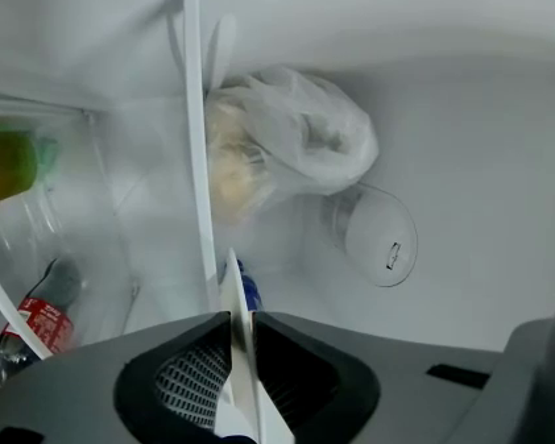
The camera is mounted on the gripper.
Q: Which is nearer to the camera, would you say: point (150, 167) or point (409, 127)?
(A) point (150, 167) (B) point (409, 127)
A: B
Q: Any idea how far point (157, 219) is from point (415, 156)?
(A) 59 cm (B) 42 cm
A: B
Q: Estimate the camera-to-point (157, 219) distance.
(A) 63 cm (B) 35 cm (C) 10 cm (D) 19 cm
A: B
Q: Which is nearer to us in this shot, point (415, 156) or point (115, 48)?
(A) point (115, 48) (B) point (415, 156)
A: A
